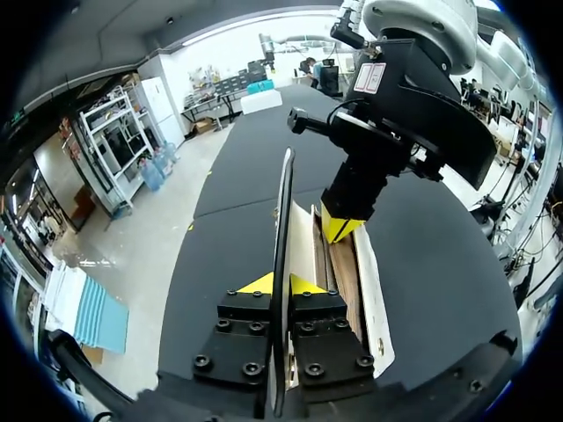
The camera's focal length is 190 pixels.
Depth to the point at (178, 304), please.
~29.6 centimetres
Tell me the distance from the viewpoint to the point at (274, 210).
~43.5 centimetres
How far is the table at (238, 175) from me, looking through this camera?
~59.7 centimetres
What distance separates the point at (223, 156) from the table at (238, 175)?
~22.3 centimetres
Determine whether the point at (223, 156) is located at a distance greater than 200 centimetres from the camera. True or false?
false
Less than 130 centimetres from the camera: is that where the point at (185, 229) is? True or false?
false
